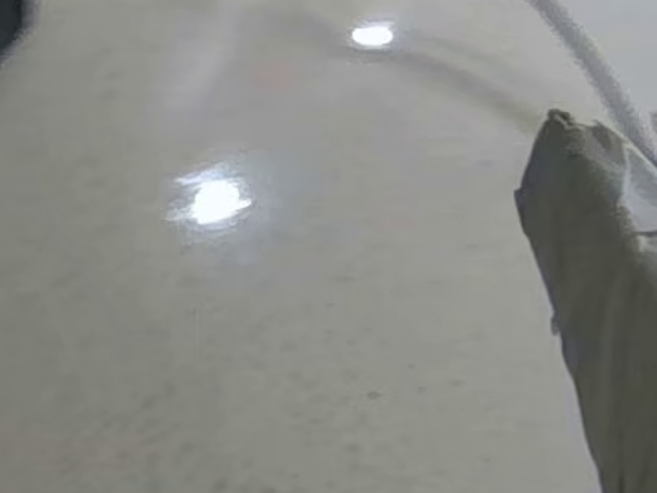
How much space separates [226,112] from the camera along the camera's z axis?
0.45 m

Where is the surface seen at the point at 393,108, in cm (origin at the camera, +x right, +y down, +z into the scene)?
(3.0, -6.9, 49.1)

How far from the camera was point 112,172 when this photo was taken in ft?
1.33

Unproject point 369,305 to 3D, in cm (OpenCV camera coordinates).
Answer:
(1.5, 2.5, 42.1)

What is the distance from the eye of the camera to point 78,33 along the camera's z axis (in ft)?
1.44

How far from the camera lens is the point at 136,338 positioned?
0.37 metres

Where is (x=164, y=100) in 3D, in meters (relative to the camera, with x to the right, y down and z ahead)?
(-0.077, -0.067, 0.437)

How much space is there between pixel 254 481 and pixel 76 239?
0.386 ft

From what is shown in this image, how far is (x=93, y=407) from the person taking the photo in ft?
1.14

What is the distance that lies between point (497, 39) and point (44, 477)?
13.84 inches

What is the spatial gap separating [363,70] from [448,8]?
82 millimetres

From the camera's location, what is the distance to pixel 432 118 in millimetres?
498

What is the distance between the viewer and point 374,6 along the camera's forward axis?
52.7cm

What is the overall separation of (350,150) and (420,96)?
2.35 inches

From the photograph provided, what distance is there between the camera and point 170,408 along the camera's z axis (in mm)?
359

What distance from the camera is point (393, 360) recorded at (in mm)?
411

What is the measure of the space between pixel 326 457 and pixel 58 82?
0.655 ft

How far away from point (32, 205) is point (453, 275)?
0.620 feet
